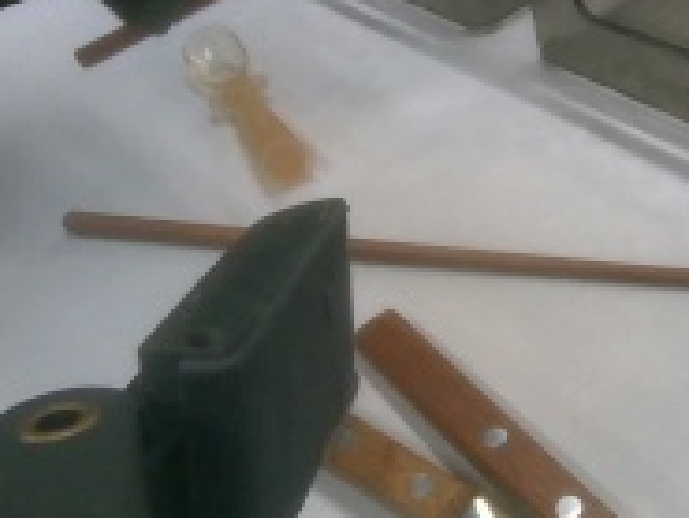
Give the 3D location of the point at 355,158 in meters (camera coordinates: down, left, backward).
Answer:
(-0.040, -0.005, -0.321)

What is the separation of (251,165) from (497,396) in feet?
0.528

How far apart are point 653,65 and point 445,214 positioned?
0.092 meters

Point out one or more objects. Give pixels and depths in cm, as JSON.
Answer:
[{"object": "small pale wooden spoon", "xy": [255, 136], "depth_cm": 34.4}]

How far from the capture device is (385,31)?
0.389 m

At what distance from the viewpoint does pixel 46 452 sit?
2.74 inches

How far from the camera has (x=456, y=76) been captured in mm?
343

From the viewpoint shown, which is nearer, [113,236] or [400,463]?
[400,463]

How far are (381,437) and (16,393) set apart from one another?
5.36 inches

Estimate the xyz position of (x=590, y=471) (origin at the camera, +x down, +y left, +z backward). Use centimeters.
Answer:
(5.3, -6.1, -19.6)

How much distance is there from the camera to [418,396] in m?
0.215

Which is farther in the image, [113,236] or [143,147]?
[143,147]

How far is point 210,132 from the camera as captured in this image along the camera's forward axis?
36.6 centimetres

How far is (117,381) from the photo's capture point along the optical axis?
0.273m

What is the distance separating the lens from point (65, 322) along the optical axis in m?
0.303

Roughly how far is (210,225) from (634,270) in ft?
0.513

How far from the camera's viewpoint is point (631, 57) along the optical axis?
0.278 meters

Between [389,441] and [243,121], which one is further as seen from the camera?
[243,121]
